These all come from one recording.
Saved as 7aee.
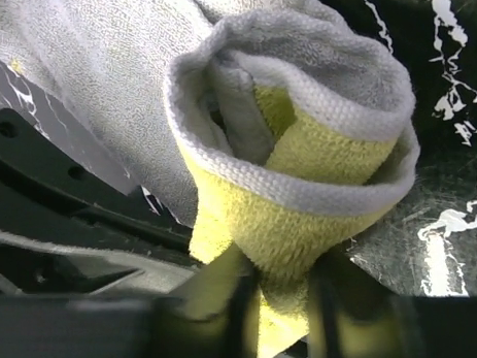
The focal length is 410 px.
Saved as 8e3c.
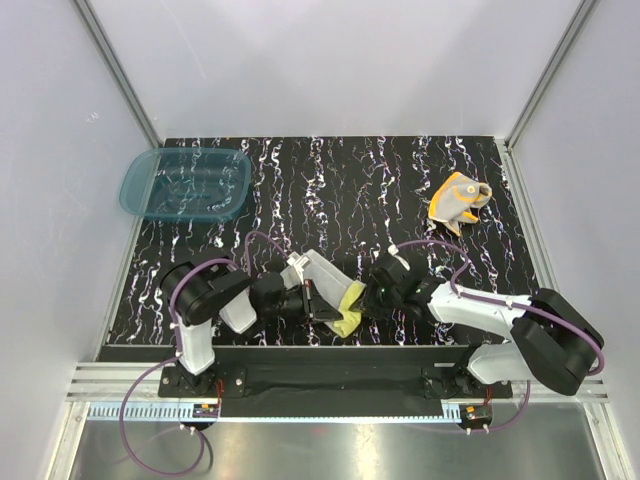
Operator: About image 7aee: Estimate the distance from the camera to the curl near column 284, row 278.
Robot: 4 in
